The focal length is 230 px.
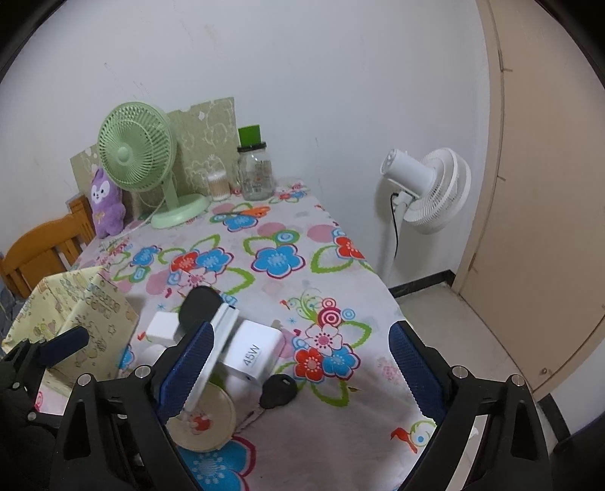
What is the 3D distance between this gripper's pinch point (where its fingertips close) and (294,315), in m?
0.14

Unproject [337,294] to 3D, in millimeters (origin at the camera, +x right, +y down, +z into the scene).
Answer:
(47, 45, 291)

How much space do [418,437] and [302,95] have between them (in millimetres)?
766

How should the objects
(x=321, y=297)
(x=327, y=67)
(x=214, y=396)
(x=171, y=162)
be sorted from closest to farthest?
(x=214, y=396) → (x=321, y=297) → (x=171, y=162) → (x=327, y=67)

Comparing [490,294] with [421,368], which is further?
[490,294]

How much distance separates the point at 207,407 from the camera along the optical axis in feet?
0.57

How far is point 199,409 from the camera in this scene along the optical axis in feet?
0.56

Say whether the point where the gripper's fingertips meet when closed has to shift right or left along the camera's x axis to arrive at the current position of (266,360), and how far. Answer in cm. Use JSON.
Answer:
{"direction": "left", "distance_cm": 3.3}

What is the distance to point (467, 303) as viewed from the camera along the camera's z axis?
110.1 centimetres

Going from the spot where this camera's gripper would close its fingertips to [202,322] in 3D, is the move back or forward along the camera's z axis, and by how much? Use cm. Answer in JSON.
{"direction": "back", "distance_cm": 2.4}

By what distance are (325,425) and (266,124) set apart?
0.69 meters

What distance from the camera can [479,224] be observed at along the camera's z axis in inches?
36.15

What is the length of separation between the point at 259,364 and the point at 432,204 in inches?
23.99

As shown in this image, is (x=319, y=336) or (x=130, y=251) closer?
(x=319, y=336)

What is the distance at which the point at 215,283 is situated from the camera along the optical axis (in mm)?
327

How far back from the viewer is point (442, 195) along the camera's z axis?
53.7 centimetres

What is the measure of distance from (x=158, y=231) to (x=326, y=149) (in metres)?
0.55

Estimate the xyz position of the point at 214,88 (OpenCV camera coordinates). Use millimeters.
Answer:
(-240, -475, 493)

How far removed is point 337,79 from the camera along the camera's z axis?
543 millimetres

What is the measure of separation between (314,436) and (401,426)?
76mm

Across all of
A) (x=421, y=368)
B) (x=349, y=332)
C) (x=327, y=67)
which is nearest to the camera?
(x=421, y=368)

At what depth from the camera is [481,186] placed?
0.84m

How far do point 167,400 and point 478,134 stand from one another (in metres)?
1.23

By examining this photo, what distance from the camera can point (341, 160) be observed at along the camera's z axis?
70.6 cm

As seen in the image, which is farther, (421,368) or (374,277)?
(374,277)

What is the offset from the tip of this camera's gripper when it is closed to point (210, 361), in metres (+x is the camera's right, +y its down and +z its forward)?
(-0.078, 0.052, 0.046)

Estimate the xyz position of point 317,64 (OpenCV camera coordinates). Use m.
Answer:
(0.048, -0.568, 0.505)
